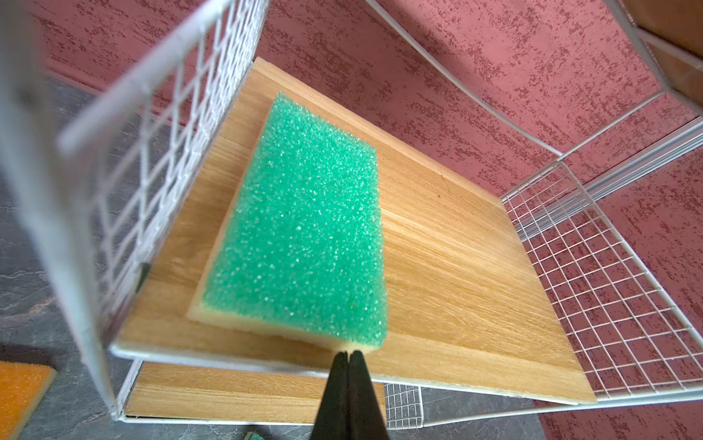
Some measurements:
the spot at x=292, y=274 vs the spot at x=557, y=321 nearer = The spot at x=292, y=274.
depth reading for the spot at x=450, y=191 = 9.8 inches.
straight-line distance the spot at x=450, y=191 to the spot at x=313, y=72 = 10.7 inches.
